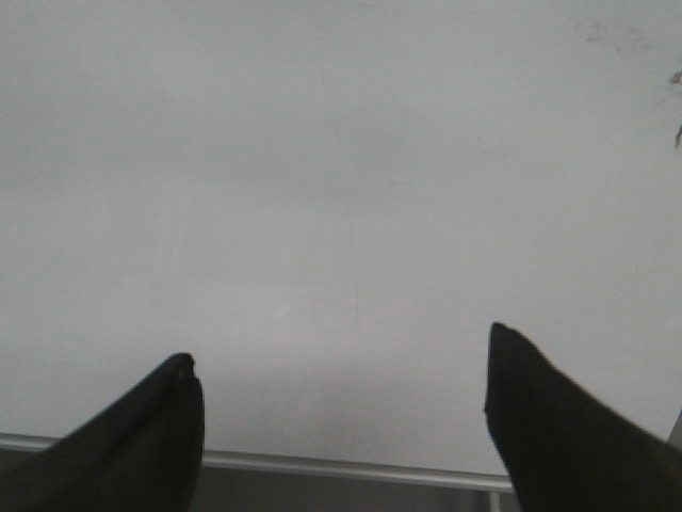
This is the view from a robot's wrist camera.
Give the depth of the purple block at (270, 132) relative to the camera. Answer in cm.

I don't see any purple block in this image.

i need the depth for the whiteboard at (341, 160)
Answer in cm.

30.1 centimeters

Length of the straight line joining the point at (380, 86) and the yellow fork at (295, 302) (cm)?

I'd need a view that shows the yellow fork, and this one doesn't.

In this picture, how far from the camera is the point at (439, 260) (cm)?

32.7 centimeters

